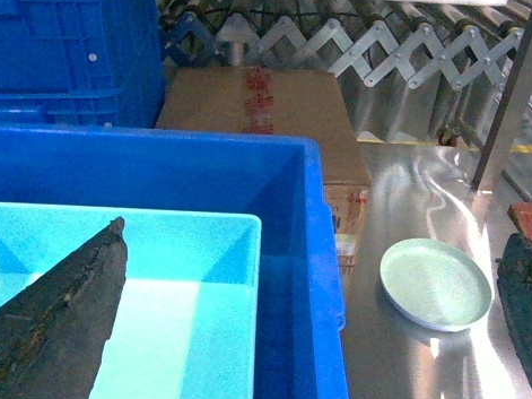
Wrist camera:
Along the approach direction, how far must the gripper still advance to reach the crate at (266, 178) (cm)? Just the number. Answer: 35.7
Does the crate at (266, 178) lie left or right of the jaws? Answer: left
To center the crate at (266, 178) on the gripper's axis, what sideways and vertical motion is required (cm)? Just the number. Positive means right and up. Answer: (-2.1, -23.4)
